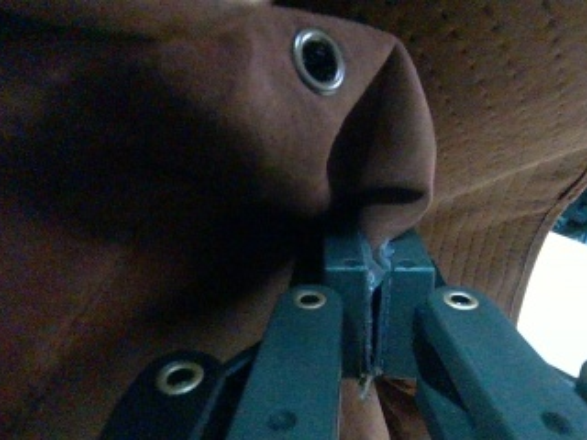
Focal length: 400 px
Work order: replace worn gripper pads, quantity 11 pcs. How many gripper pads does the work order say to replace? The work order says to replace 11 pcs.
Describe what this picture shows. A close-up shows dark gripper jaws pinching a fold of brown fabric, with more brown stitched or dimpled material behind it.
Straight-line distance, the point at column 39, row 228 to the metal eyelet at column 320, row 57? 6.8 centimeters.
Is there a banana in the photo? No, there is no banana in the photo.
From this vantage point, how far off is the metal eyelet at column 320, row 57? 7.7 centimeters.
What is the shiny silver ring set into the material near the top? A metal eyelet
Camera distance of the point at column 336, row 252? 8.5 centimeters.
